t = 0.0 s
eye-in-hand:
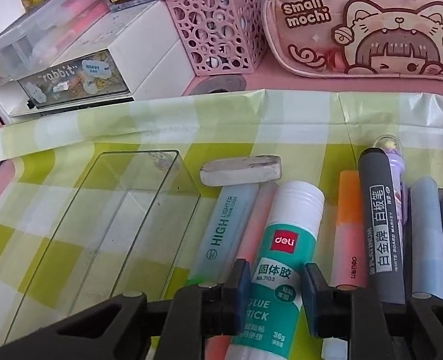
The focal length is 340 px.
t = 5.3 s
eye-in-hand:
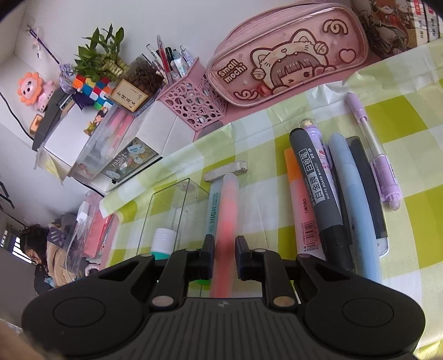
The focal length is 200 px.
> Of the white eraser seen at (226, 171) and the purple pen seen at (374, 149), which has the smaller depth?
the purple pen
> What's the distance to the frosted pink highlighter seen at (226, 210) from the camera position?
approx. 0.15 metres
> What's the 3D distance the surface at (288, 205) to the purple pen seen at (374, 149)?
approx. 0.09 metres
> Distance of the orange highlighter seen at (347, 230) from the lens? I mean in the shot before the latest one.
approx. 0.17 metres
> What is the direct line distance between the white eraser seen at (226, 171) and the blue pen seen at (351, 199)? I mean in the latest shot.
approx. 0.13 metres
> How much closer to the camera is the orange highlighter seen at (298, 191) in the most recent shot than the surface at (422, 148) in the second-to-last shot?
0.05 metres
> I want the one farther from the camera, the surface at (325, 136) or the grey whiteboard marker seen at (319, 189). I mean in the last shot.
the surface at (325, 136)
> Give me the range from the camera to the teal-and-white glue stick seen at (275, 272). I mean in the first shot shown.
approx. 0.13 metres
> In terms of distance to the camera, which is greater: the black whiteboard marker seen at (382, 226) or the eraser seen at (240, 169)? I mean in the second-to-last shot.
the eraser
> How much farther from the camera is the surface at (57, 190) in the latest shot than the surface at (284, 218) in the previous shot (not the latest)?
0.62 metres
